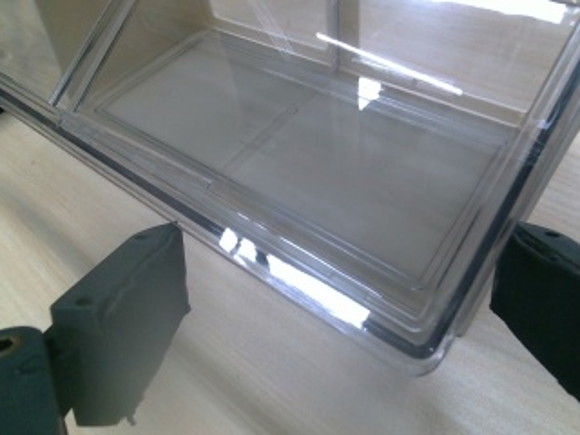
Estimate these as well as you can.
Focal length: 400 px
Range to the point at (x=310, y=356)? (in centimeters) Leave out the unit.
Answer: 15.3
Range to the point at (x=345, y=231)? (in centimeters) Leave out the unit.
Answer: 18.4
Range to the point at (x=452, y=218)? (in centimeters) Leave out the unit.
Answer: 18.1
